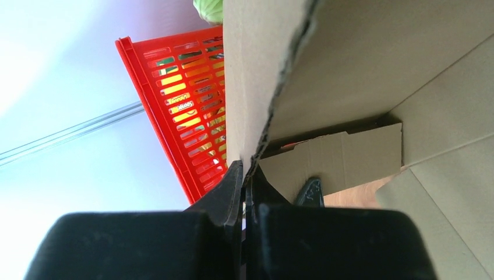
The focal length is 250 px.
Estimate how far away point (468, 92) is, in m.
0.190
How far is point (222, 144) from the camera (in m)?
0.439
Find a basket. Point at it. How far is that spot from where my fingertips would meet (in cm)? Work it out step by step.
Where the fingertips would meet: at (234, 168), depth ≈ 14.9 cm
Basket: at (173, 63), depth ≈ 41.1 cm
Ahead = object depth − fingertip depth = 41.1 − 14.9 = 26.2 cm
Right of the fingertips ≈ -11.0 cm
Down from the fingertips ≈ -14.1 cm
Straight-line distance = √(ahead² + right² + down²) = √(26.2² + (-11.0)² + (-14.1)²) = 31.7 cm
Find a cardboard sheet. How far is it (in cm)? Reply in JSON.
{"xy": [350, 160], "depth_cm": 25.1}
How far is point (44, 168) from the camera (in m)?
0.805
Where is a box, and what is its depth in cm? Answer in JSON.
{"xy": [342, 65], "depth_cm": 14.8}
